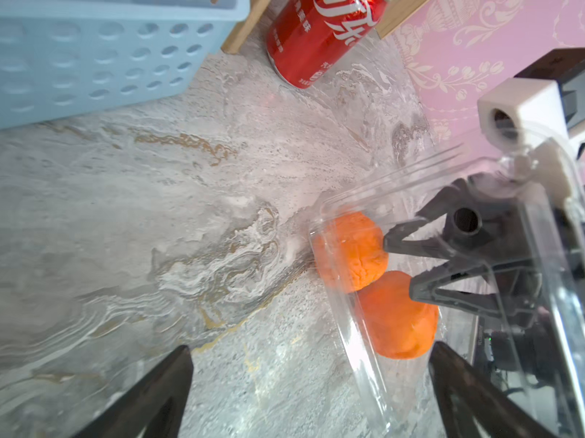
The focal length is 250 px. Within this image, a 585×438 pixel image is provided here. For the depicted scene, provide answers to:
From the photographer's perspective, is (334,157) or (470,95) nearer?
(334,157)

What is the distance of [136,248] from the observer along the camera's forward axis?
155 mm

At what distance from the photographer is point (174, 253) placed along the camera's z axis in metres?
0.167

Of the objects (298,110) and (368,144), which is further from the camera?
(368,144)

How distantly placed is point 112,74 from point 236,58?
133 millimetres

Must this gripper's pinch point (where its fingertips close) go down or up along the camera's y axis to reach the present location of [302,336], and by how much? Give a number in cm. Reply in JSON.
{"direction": "down", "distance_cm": 4.5}

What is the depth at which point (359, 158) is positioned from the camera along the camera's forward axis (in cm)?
33.0

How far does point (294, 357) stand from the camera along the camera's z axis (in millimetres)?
203

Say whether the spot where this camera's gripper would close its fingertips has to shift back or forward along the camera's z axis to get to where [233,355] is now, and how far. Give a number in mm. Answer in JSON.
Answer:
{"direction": "forward", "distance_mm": 79}

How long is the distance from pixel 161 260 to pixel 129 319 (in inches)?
1.32

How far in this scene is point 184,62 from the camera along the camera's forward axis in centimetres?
14.9

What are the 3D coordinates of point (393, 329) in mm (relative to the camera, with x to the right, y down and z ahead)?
(93, 95, 218)

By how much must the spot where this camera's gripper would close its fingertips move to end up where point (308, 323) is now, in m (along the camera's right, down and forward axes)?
(0.007, 0.038, 0.124)

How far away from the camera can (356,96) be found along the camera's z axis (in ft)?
1.189

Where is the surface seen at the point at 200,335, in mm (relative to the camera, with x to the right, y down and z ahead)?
(-58, 71, 165)

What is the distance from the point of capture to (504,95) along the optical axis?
13.5cm

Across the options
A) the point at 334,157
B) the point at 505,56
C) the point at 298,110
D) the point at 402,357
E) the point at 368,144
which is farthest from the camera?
the point at 505,56

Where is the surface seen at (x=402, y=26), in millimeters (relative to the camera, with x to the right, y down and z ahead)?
(264, -430, 560)

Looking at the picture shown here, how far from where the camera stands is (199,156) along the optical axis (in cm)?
19.1

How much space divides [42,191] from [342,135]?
0.917 ft

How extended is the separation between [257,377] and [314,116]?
0.251m

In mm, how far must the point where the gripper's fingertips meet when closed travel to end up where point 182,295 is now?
103

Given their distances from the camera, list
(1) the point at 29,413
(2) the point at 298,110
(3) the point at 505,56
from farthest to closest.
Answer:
1. (3) the point at 505,56
2. (2) the point at 298,110
3. (1) the point at 29,413

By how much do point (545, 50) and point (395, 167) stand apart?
0.405 m

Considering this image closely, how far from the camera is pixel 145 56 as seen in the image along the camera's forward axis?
12.8cm

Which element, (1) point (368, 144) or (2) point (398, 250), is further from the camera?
(1) point (368, 144)
